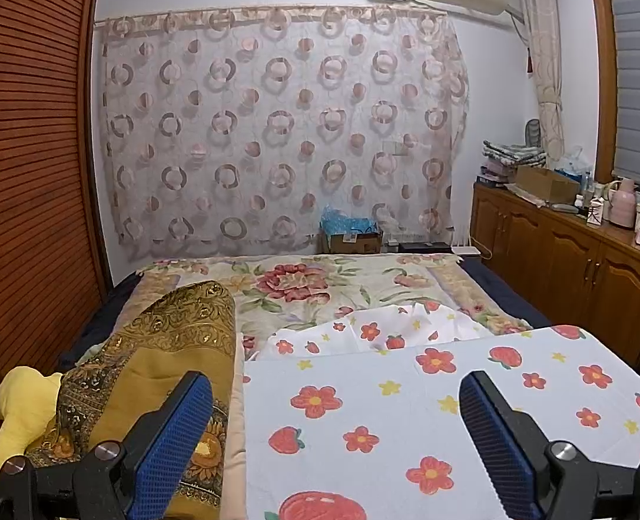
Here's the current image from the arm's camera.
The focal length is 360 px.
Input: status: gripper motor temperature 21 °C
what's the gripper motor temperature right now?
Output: the gripper motor is at 21 °C.
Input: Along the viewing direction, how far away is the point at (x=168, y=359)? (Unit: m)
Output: 0.35m.
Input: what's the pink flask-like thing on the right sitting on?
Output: it's sitting on top of the wooden cabinet.
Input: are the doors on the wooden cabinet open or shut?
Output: the cabinet doors are shut.
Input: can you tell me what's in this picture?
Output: it's a bedroom with a bed covered in flowery fabrics, a ring-patterned curtain behind it, a cluttered wooden cabinet on the right, and two gripper jaws in the foreground.
